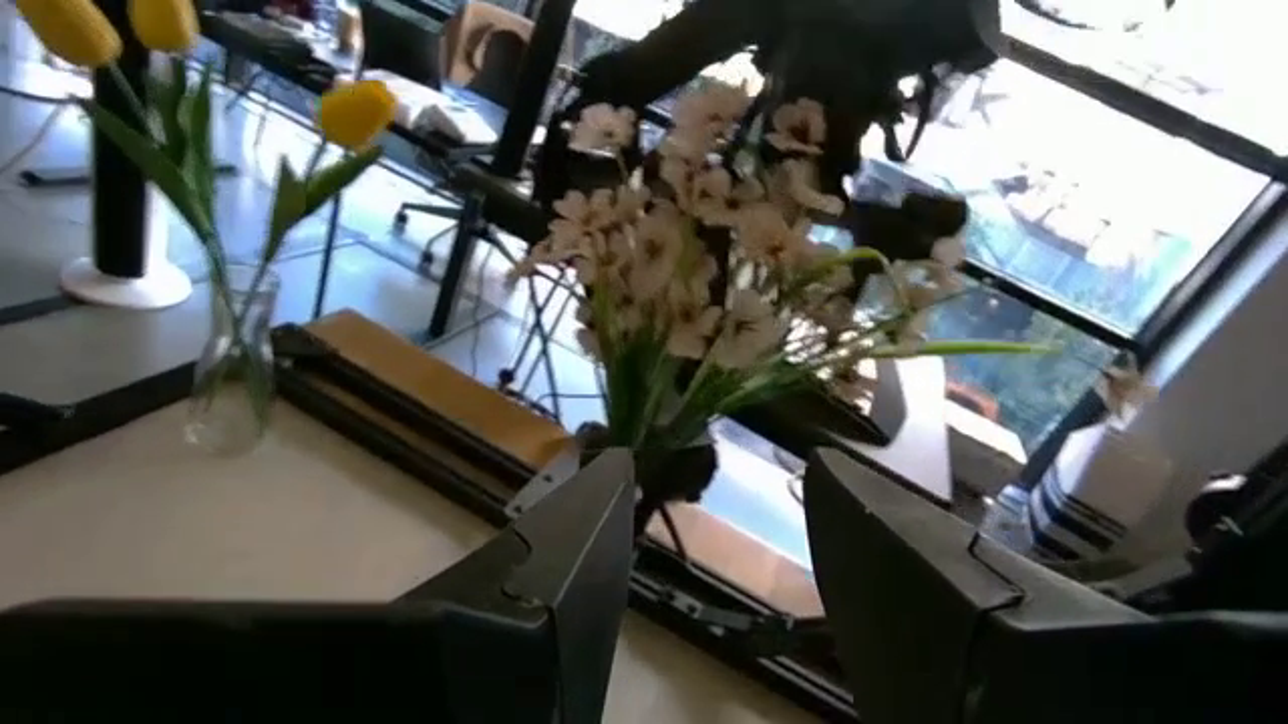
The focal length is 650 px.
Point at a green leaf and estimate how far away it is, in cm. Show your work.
Pixel: (329, 182)
Opposite edges: (307, 199), (371, 147)
Span in the image = sqrt((371 - 307)**2 + (199 - 147)**2) = 82 px
Actual span ~ 5.3 cm
Depth = focal length * actual span / span in the image = 650 * 5.3 / 82 = 42.0 cm
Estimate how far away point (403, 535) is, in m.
0.509
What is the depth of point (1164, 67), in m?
2.373
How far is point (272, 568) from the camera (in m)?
0.442
